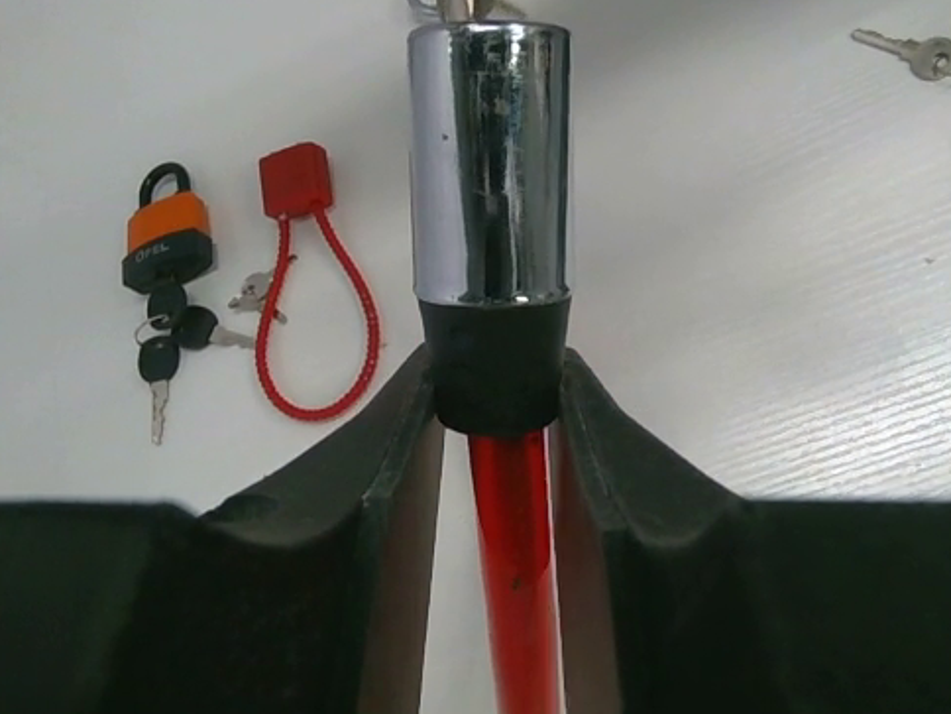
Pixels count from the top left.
the chrome cylinder located at [490, 83] actual length: 0.038m.
the chrome cylinder located at [490, 83] width across: 0.023m.
distant one of the chrome cylinder located at [490, 83], the key located at [158, 355]: The key.
the orange-and-black padlock located at [169, 231] measured width: 0.043m.
sensor-to-orange-and-black padlock located at [169, 231] distance: 0.387m.
